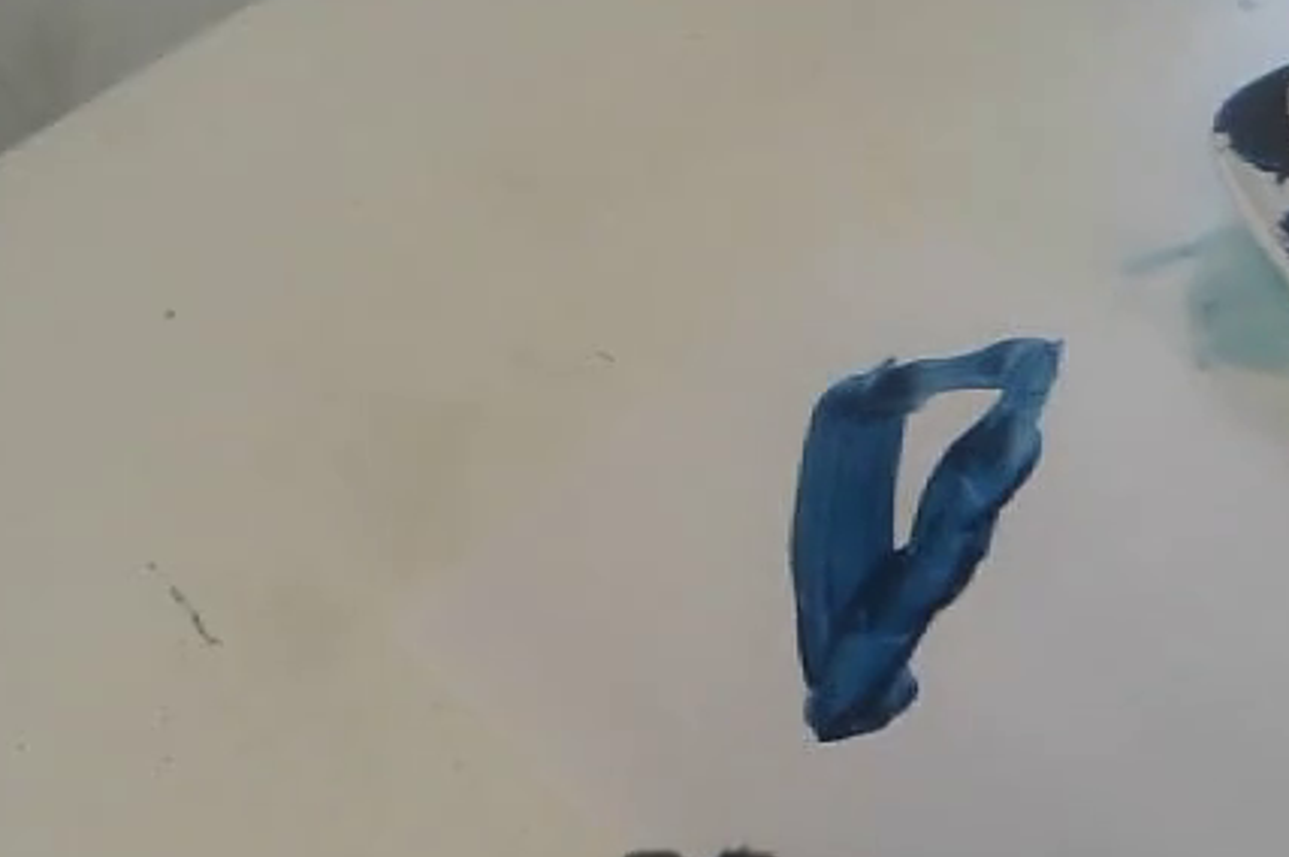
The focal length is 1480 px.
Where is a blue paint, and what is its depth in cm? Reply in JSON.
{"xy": [873, 595], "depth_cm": 38.9}
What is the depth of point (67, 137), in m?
0.618
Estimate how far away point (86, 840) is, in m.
0.402
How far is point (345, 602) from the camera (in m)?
0.433
